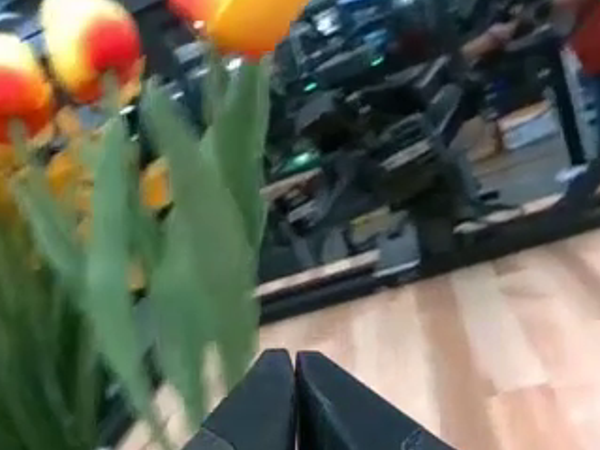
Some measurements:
Compare the depth of pixel (345, 147) and pixel (78, 375); which is closer to the camera?
Pixel (78, 375).
Compare the depth of pixel (126, 29) and pixel (561, 375); which is closer to the camera?
Pixel (126, 29).
Compare the depth of pixel (316, 164) and pixel (326, 433); which is closer to the camera?
Pixel (326, 433).
Q: distance between pixel (78, 375) and pixel (198, 307) (meters)?
My estimate is 0.102m.
Please determine how far apart pixel (561, 375) and pixel (326, 433) are. Report lengths in meters.
Around 0.437m, point to point.
